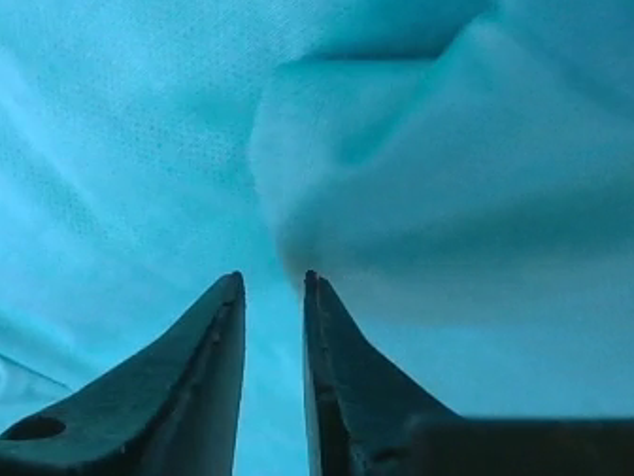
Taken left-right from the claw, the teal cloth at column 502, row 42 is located 1.6 inches to the right.
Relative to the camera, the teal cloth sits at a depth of 5.0 inches.
